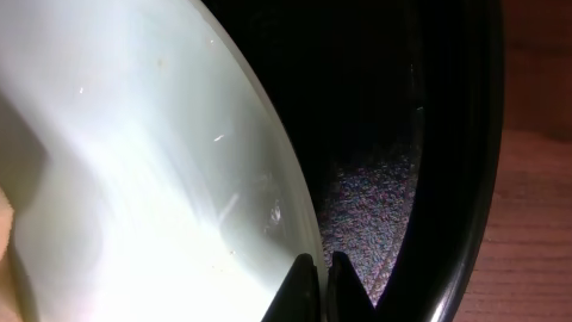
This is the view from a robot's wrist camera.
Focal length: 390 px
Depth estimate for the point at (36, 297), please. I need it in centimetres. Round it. 13 centimeters.
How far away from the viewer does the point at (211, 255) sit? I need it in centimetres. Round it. 12 centimeters.
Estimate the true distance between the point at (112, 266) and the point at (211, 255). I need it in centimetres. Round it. 3 centimeters.
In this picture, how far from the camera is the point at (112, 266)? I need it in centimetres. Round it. 13 centimeters.
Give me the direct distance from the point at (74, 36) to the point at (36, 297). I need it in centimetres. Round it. 8 centimeters.
